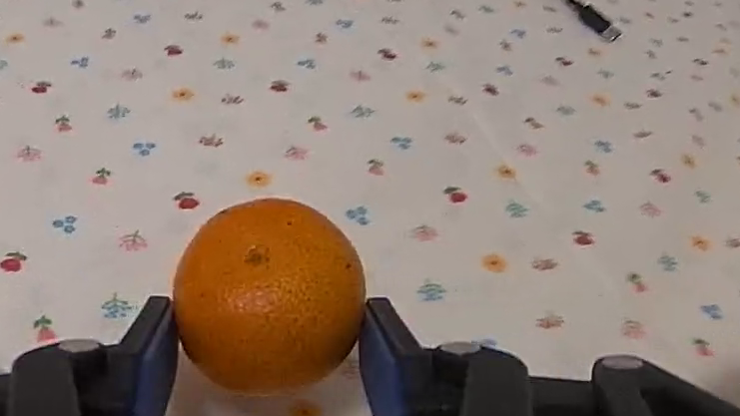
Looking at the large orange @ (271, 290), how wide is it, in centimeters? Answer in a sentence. A grasp on the large orange @ (271, 290) requires a jaw opening of about 3.9cm.
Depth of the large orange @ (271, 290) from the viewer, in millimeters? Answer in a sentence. Measured from the camera, the large orange @ (271, 290) is 139mm away.
